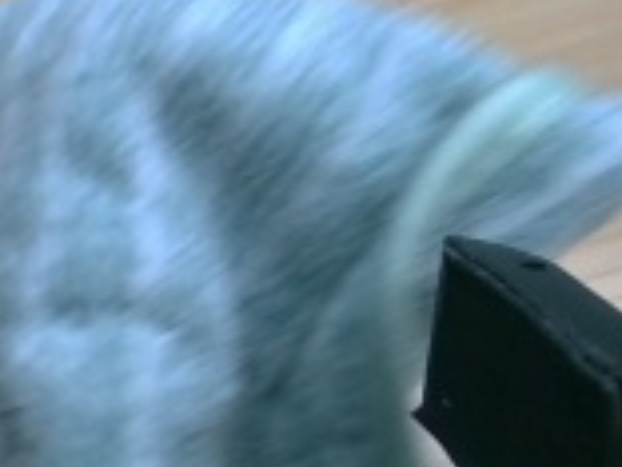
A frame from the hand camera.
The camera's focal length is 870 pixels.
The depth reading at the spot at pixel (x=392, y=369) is 15.4 cm.
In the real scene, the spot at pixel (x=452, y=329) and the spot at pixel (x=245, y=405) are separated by 6.3 cm, point to point.
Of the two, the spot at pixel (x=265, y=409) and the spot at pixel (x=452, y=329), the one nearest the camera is the spot at pixel (x=452, y=329).
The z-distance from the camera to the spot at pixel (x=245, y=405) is 15.9 cm.
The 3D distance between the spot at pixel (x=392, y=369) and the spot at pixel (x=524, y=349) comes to 6.5 cm.
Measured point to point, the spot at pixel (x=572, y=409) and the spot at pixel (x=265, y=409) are 8.3 cm apart.
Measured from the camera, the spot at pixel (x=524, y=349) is 9.1 cm away.
